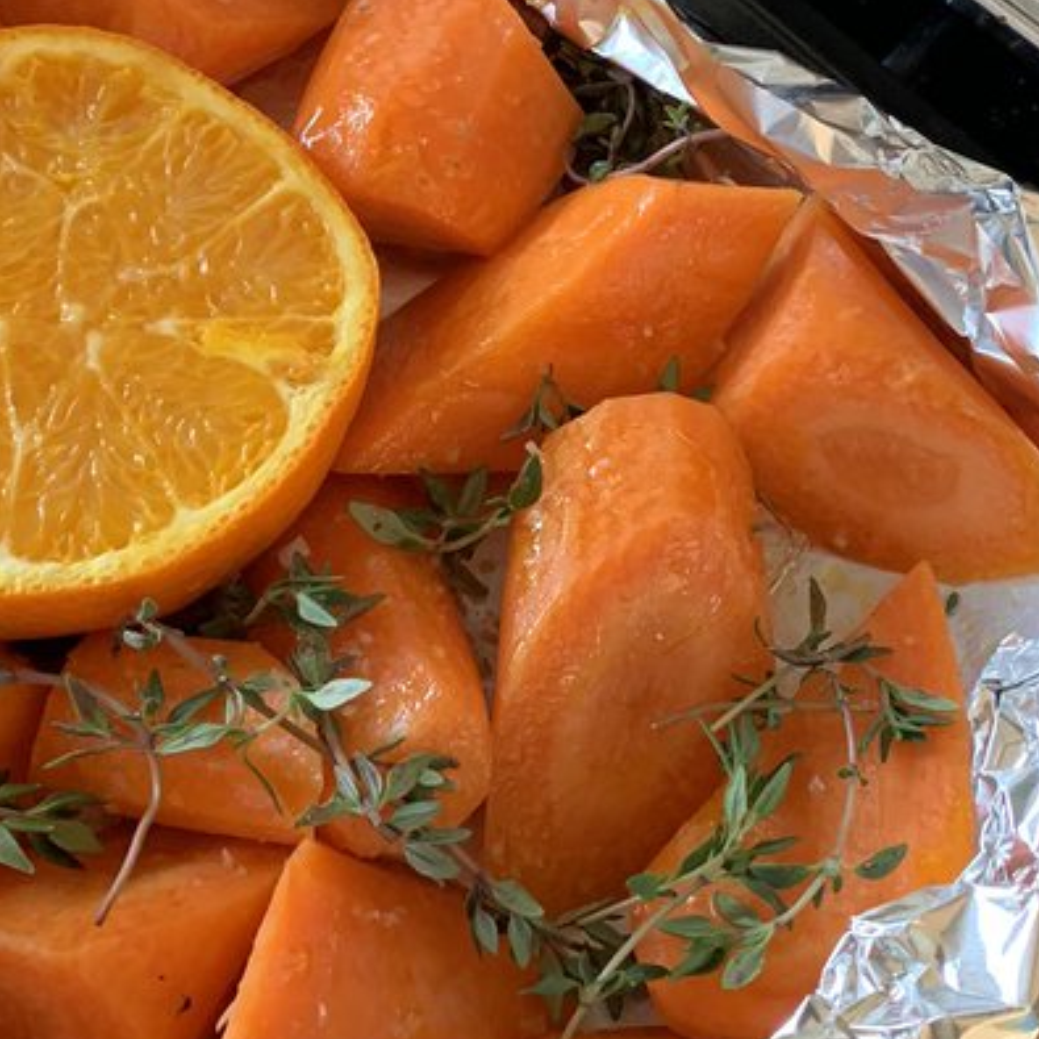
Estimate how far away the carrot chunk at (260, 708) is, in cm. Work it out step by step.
Endpoints: (33, 742), (488, 739)
Actual size ≈ 5.0 cm
Size in the image = sqrt((488 - 33)^2 + (742 - 739)^2) = 455 px
Focal length ≈ 2650 px
Depth = focal length * actual size / size in the image = 2650 * 5.0 / 455 = 29.1 cm
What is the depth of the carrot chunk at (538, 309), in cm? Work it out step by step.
Endpoints: (353, 419), (793, 234)
Actual size ≈ 5.7 cm
Size in the image = sqrt((793 - 353)^2 + (419 - 234)^2) = 477 px
Depth = focal length * actual size / size in the image = 2650 * 5.7 / 477 = 31.7 cm
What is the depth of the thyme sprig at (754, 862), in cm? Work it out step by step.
Endpoints: (544, 985), (955, 639)
Actual size ≈ 5.7 cm
Size in the image = sqrt((955 - 544)^2 + (985 - 639)^2) = 537 px
Depth = focal length * actual size / size in the image = 2650 * 5.7 / 537 = 28.1 cm
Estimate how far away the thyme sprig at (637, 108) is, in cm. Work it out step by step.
Endpoints: (543, 39), (701, 175)
Actual size ≈ 2.7 cm
Size in the image = sqrt((701 - 543)^2 + (175 - 39)^2) = 208 px
Depth = focal length * actual size / size in the image = 2650 * 2.7 / 208 = 34.4 cm
